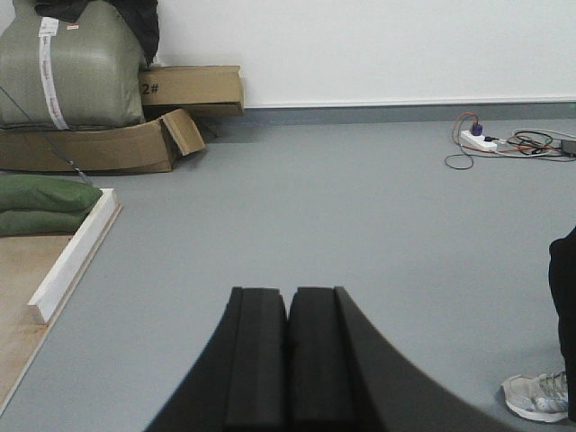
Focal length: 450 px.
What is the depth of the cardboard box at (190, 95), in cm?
229.7
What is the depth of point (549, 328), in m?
1.274
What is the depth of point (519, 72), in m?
2.439
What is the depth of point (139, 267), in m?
1.540
